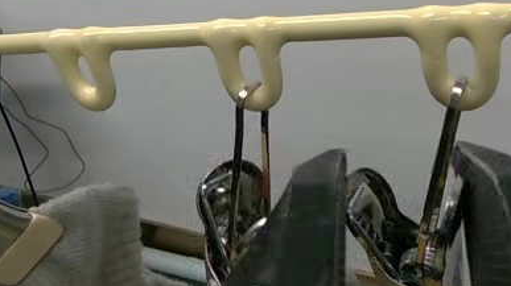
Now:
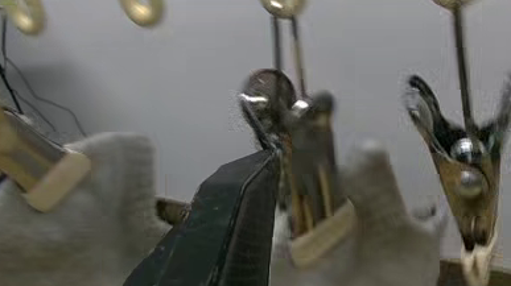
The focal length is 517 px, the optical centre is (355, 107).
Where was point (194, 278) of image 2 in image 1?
on the gripper
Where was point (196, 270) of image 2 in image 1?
on the gripper
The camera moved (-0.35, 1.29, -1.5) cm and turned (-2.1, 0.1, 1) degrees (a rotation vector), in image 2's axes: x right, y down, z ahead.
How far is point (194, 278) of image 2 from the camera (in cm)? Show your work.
Same point in image 1: it moves with the camera, so can't triangulate
Depth ≈ 6.5 cm
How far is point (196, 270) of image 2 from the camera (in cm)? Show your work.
Same point in image 1: it moves with the camera, so can't triangulate
Depth ≈ 6.7 cm
